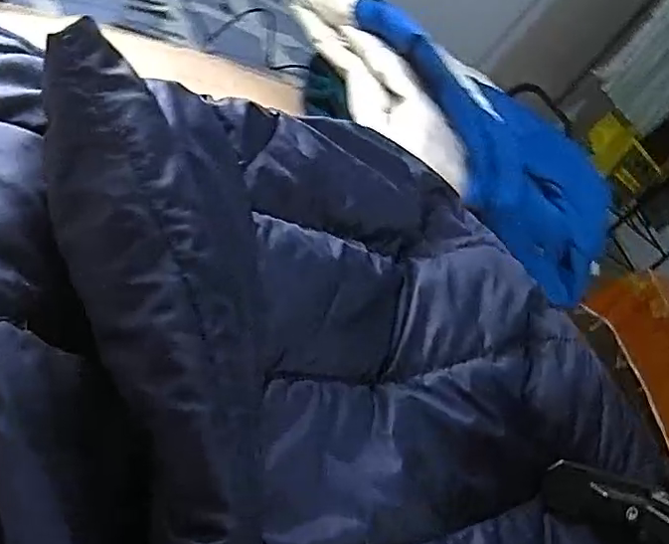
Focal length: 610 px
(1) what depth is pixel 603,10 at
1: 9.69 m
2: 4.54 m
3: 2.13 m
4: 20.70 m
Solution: 3
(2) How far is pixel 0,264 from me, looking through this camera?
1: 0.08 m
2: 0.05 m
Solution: 1
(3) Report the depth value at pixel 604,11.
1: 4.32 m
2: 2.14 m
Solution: 2
